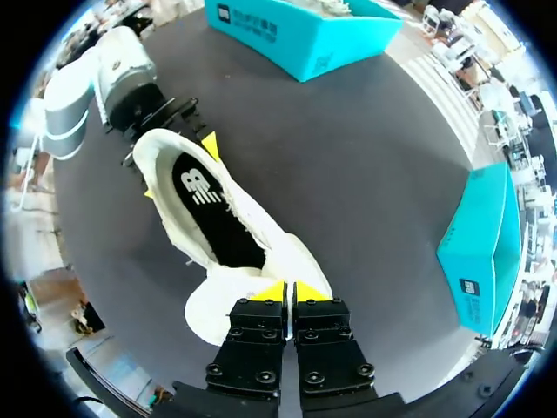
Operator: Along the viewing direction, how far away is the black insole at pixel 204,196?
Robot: Maybe 19.8 cm.
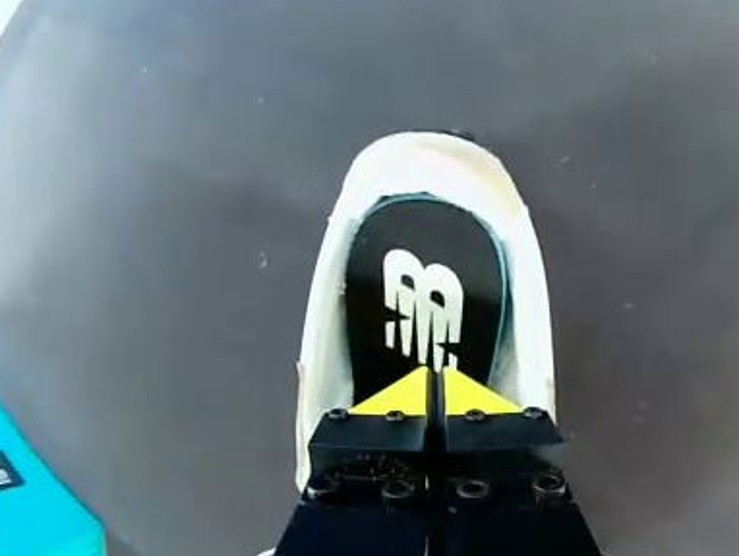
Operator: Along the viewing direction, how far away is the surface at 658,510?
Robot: Maybe 18.3 cm.
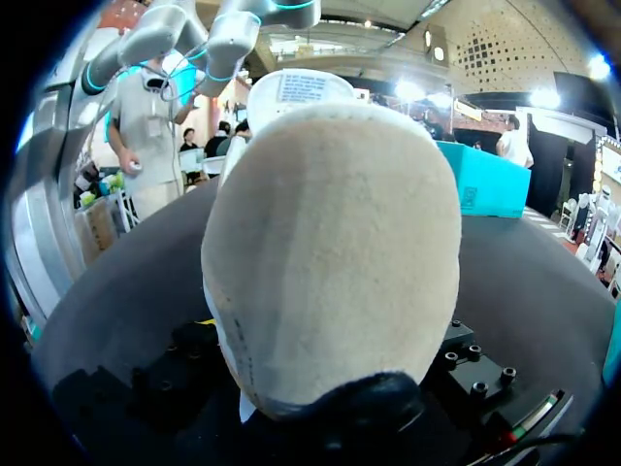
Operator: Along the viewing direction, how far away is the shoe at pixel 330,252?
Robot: Maybe 4.2 cm.
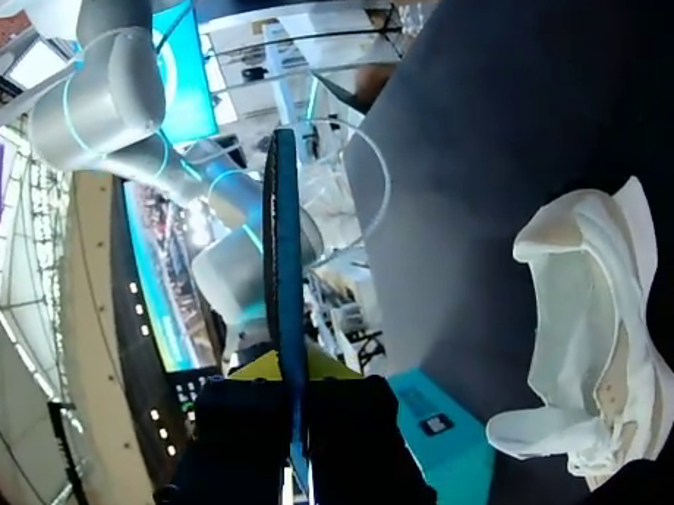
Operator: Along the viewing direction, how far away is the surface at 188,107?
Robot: Maybe 112.7 cm.
